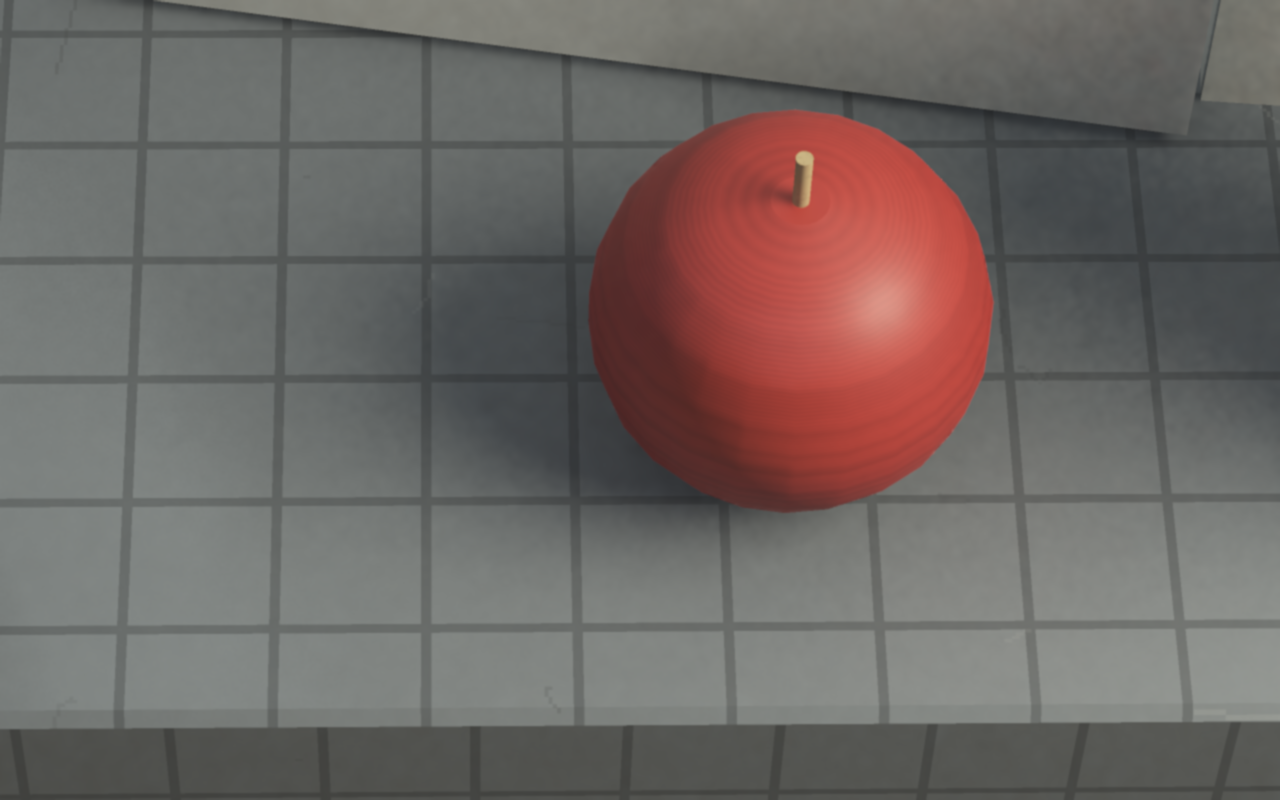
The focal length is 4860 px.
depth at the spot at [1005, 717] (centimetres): 71.9
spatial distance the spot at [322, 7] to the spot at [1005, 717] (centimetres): 16.4
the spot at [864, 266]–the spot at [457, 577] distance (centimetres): 8.1
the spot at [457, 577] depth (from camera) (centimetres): 72.9
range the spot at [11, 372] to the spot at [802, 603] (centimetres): 12.7
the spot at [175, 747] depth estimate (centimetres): 72.0
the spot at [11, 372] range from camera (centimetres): 74.7
